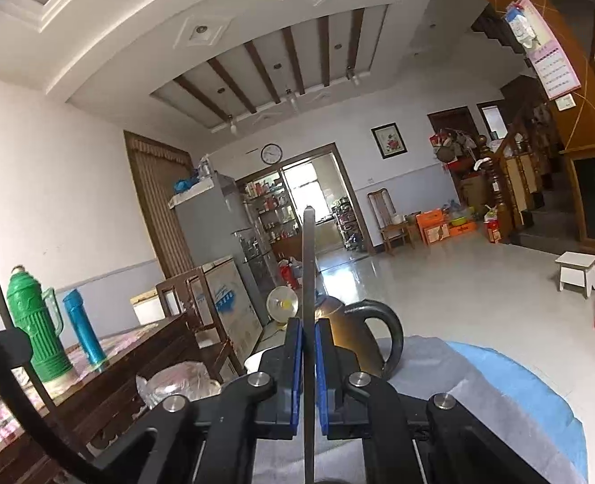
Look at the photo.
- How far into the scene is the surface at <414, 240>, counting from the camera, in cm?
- The camera is separated from the surface at <414, 240> by 421.5 cm.
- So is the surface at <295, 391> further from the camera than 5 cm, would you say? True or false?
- True.
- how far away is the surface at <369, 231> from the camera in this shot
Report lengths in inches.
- In camera coordinates, the surface at <369, 231> has a depth of 180.1 in.
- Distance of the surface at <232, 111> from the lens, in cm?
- The z-distance from the camera to the surface at <232, 111> is 357.6 cm.
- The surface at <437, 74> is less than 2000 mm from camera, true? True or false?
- False.
